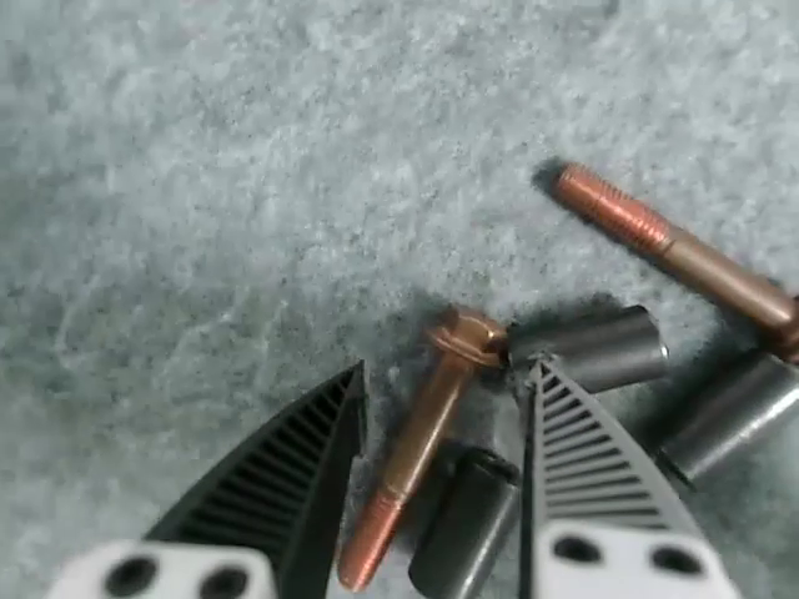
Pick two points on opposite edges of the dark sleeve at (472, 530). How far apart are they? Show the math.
Real size ≈ 1.5 cm
Endpoints: (435, 513), (503, 545)
Apparent size = √((503 - 435)² + (545 - 513)²) = 75 px
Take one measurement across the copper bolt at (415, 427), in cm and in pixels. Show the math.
Real size ≈ 6.3 cm
Endpoints: (339, 555), (482, 315)
Apparent size = √((482 - 339)² + (555 - 315)²) = 279 px
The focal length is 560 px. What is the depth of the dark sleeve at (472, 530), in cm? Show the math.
Distance = focal length · real size / apparent size = 560 · 1.5 / 75 = 11.2 cm
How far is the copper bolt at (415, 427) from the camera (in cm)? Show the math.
Distance = focal length · real size / apparent size = 560 · 6.3 / 279 = 12.6 cm
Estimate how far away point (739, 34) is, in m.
0.11
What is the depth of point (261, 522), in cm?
8.6
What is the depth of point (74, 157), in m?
0.12
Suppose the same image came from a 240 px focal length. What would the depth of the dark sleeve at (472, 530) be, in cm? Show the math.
Distance = focal length · real size / apparent size = 240 · 1.5 / 75 = 4.8 cm
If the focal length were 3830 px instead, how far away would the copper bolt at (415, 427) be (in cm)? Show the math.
Distance = focal length · real size / apparent size = 3830 · 6.3 / 279 = 86.5 cm
